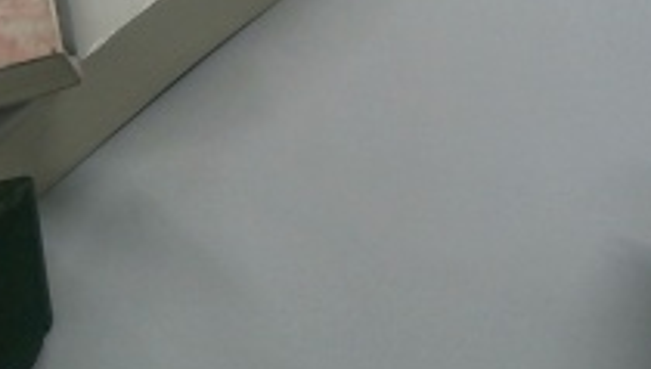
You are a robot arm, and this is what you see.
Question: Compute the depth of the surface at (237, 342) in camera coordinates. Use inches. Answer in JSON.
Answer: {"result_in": 3.8}

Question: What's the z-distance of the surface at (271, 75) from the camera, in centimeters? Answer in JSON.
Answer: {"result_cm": 11.5}

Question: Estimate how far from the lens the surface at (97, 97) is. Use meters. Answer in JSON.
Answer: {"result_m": 0.099}

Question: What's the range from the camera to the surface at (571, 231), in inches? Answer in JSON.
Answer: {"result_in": 4.1}

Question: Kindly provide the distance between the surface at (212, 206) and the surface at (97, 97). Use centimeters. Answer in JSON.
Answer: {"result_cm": 2.4}

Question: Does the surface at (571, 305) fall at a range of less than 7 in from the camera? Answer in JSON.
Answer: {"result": true}

